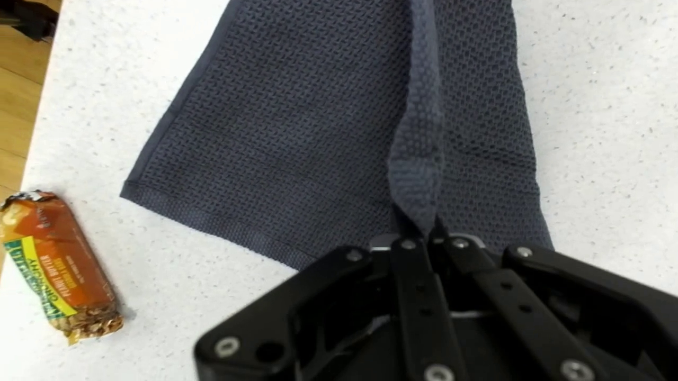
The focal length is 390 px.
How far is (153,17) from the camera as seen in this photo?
241 millimetres

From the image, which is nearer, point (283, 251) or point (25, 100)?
point (283, 251)

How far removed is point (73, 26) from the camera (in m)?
0.240

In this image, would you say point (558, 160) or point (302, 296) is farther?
point (558, 160)

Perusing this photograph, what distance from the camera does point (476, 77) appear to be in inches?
9.61

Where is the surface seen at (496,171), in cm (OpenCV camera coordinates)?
(10.3, -1.0, 25.8)

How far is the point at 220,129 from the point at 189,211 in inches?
2.62

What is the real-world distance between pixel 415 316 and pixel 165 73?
23.6 cm

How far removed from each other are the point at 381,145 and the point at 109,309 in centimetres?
24.4

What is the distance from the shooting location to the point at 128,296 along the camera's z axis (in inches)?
12.34

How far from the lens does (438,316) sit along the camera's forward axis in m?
0.086

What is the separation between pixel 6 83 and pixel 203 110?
1.159m

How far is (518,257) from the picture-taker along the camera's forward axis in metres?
0.118

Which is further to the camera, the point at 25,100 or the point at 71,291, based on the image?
the point at 25,100

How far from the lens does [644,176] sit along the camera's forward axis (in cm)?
29.8

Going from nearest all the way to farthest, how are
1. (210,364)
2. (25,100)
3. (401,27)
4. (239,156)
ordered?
(210,364) < (401,27) < (239,156) < (25,100)

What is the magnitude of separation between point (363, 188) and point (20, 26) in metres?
0.348

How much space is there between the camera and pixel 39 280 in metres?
0.272

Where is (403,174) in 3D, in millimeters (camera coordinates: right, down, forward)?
(25, -5, 159)

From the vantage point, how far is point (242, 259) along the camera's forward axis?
12.07 inches

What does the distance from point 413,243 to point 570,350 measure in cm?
5.4

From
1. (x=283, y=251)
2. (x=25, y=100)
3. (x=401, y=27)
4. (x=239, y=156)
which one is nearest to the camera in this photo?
(x=401, y=27)

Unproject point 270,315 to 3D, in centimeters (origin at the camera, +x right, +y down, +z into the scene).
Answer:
(-1.7, 3.1, 9.4)
